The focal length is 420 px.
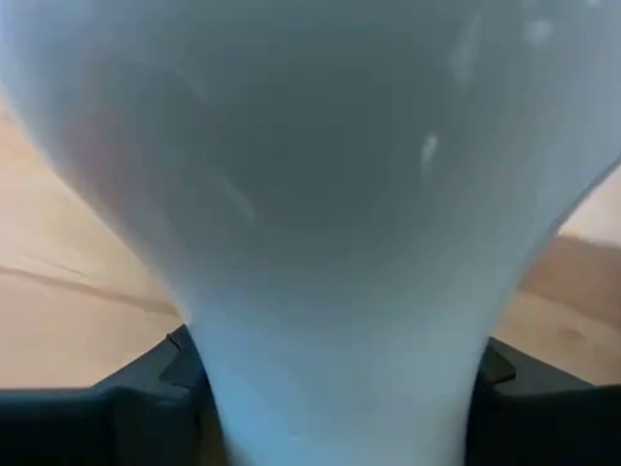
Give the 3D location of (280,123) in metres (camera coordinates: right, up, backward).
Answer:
(-0.006, 0.021, -0.081)

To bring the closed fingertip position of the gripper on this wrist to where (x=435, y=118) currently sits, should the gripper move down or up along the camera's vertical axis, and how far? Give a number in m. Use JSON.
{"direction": "up", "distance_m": 0.040}

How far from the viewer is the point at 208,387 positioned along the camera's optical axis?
6.3 centimetres

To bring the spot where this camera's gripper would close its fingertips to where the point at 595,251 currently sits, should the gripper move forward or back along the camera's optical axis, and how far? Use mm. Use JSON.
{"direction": "forward", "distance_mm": 19}

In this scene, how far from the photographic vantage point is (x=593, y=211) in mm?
128

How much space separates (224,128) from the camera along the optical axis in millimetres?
82

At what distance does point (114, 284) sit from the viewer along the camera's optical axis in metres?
0.130

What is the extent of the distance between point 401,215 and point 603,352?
9.6 cm

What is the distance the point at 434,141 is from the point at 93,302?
0.370 ft

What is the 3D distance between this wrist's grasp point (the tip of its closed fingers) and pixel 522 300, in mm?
63

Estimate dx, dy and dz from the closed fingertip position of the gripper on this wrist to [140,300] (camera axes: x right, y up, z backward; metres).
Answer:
(-0.059, -0.003, -0.021)

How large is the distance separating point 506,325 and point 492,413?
0.251ft

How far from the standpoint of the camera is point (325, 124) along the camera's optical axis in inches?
3.15

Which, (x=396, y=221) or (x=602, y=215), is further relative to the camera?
(x=602, y=215)

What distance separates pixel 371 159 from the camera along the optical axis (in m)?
0.081

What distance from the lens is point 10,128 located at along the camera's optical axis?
126 millimetres

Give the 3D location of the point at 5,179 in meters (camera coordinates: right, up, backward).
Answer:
(-0.097, 0.017, -0.128)

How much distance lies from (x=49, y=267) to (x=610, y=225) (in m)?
0.173

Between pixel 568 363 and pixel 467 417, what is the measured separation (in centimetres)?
8.4

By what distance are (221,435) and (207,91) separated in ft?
0.210

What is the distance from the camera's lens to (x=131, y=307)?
0.131 meters

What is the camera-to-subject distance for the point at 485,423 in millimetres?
63

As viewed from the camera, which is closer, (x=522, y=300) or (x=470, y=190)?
(x=470, y=190)

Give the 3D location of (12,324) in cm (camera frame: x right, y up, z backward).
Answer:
(-9.8, -3.0, -13.2)

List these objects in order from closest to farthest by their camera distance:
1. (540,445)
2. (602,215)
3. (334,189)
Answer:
(540,445), (334,189), (602,215)

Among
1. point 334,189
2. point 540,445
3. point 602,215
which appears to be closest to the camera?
point 540,445
